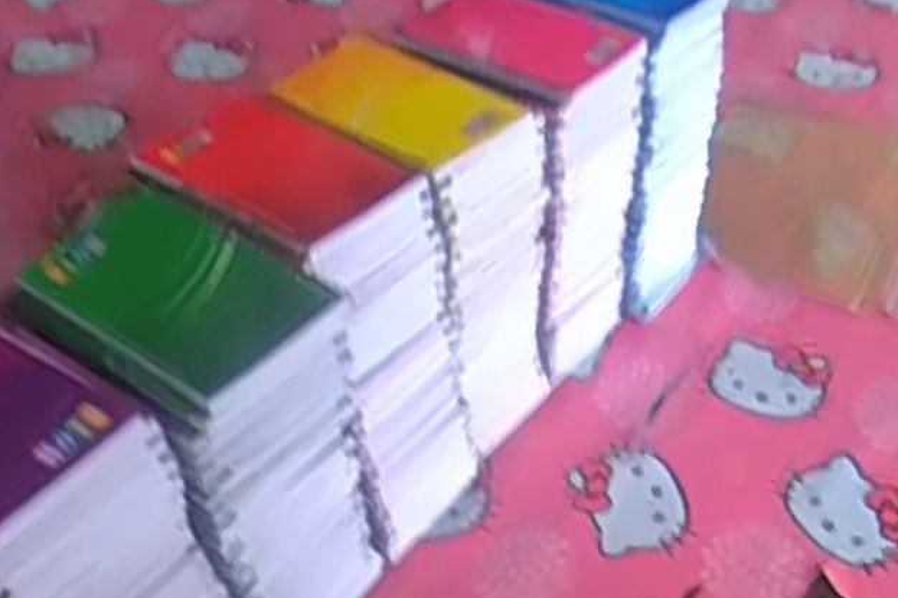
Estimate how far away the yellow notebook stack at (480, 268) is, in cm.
70.0
